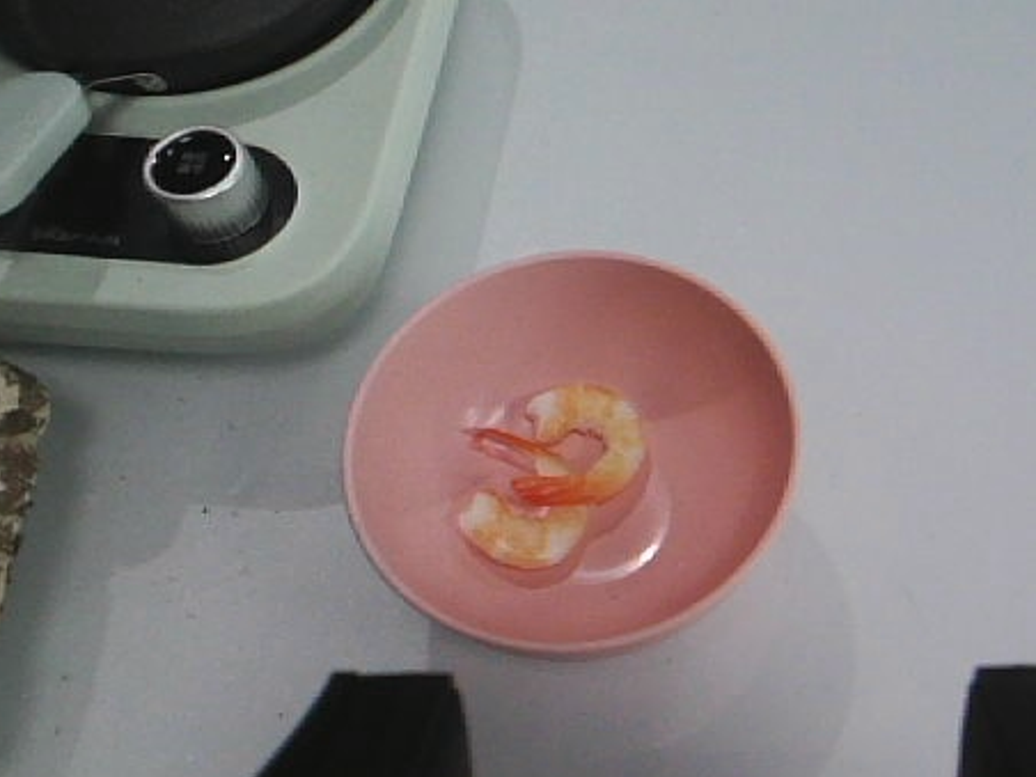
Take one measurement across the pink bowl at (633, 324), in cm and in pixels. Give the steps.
Physical span ≈ 13.1 cm
Edges: (344, 453), (796, 453)
Span in pixels = 796 − 344 = 452 px
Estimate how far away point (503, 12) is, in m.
0.502
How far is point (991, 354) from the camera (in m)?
0.409
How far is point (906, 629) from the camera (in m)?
0.360
